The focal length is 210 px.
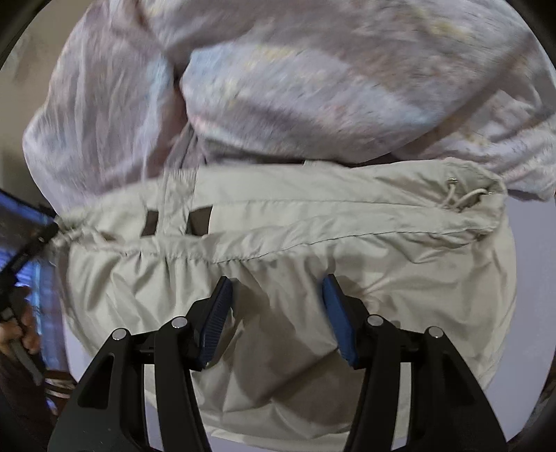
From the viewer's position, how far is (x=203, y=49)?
14.2 centimetres

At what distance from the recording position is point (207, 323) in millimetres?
76

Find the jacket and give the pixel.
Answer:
(312, 236)

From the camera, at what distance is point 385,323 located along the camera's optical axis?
0.229ft

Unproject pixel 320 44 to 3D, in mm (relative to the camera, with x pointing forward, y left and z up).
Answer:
(117, -33, 138)

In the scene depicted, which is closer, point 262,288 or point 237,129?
point 262,288

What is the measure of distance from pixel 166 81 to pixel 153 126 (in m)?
0.058

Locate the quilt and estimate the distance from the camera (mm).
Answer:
[295, 86], 143 mm

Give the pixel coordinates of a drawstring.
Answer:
[474,192]

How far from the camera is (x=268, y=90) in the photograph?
0.148 meters

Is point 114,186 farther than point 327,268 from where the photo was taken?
Yes

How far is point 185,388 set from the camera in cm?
4.4

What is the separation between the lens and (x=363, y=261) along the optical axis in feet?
0.423

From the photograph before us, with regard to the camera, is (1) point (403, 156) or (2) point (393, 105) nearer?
(2) point (393, 105)

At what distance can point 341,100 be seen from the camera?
0.142 metres

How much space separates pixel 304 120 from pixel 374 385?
177mm

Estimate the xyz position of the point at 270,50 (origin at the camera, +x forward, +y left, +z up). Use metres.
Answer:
(0.131, 0.006, 0.143)

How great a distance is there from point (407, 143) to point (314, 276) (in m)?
0.138

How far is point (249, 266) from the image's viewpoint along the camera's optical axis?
0.453ft
